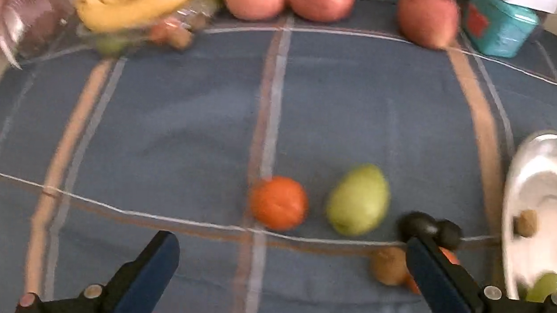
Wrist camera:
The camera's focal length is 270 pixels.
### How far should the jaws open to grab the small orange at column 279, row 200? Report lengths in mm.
About 39 millimeters

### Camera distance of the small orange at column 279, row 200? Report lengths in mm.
About 175 millimeters

